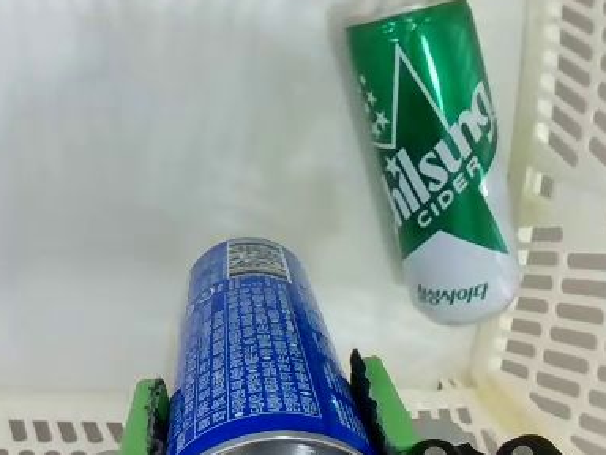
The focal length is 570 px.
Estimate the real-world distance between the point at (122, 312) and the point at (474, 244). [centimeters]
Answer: About 16 cm.
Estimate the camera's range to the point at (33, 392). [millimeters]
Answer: About 249 mm.
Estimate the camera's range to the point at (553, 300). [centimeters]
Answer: About 25 cm.
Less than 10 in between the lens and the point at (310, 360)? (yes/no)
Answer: Yes.
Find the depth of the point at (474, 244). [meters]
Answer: About 0.22 m.
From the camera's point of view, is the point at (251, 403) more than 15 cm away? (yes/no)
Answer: No.
